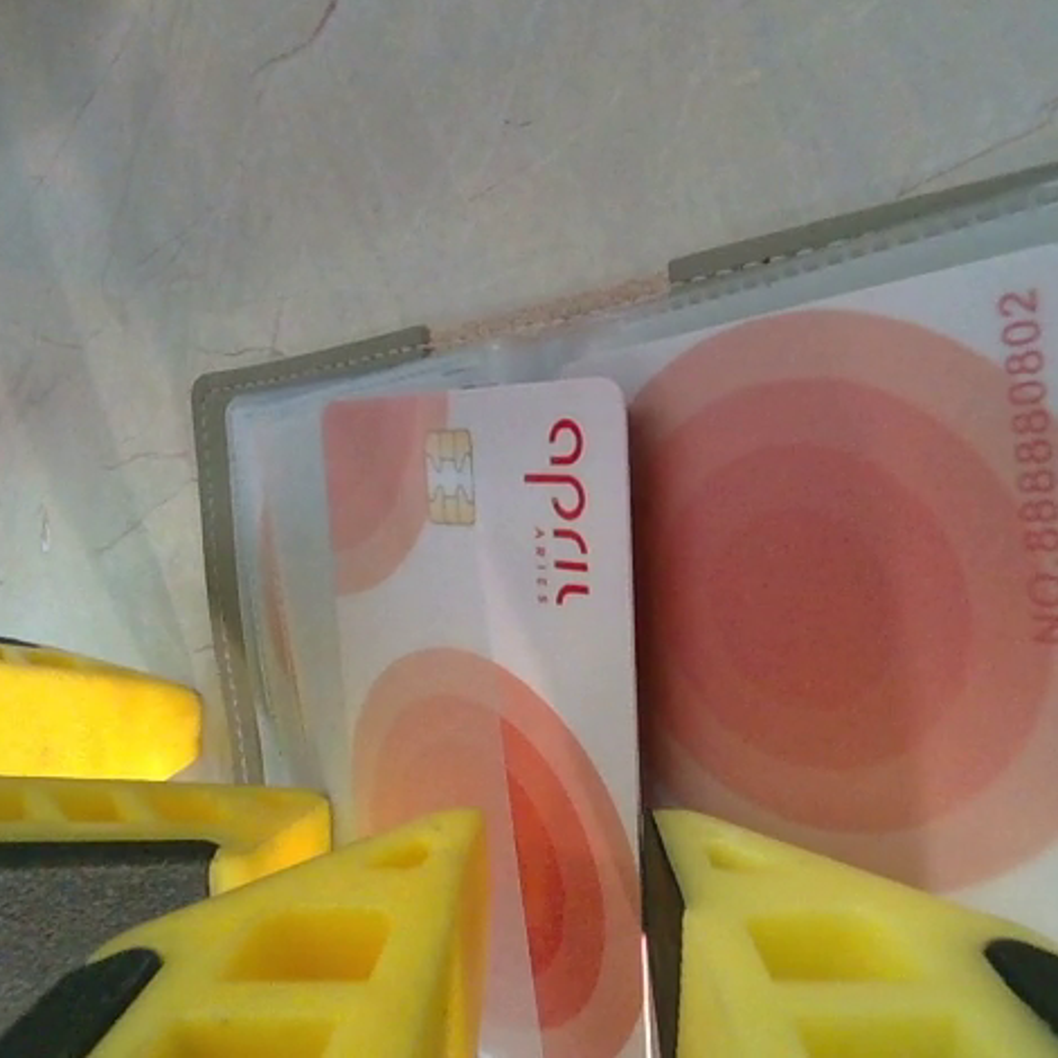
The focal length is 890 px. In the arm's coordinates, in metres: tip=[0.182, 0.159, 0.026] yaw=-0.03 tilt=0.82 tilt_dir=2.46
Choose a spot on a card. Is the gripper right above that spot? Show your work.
Card: at (890, 685)
Going straight down, the gripper lands at: (608, 835)
Error right in the picture ~ 0.030 m
Error up in the picture ~ 0.020 m
Picture right, in the arm's axes = (cos(yaw), sin(yaw)) = (cos(-0.03), sin(-0.03)) = (1.000, -0.030)
Picture up, in the arm's axes = (-sin(yaw), cos(yaw)) = (0.030, 1.000)
Move = error right * picture right + error up * picture up = 0.030 * (1.000, -0.030) + 0.020 * (0.030, 1.000) = (0.031, 0.019) m
New position = tip + move = (0.182, 0.159) + (0.031, 0.019) = (0.213, 0.178) m
Length of the move = sqrt(0.031**2 + 0.019**2) = 0.036 m
Lined up (within 0.02 m)? 0.036 >= 0.02, so no
